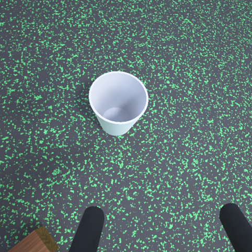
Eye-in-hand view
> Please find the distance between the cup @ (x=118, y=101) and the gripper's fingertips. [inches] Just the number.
11.9
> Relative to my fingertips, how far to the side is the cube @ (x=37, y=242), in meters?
left by 0.164
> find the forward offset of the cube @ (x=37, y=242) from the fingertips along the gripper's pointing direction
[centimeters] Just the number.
12.2
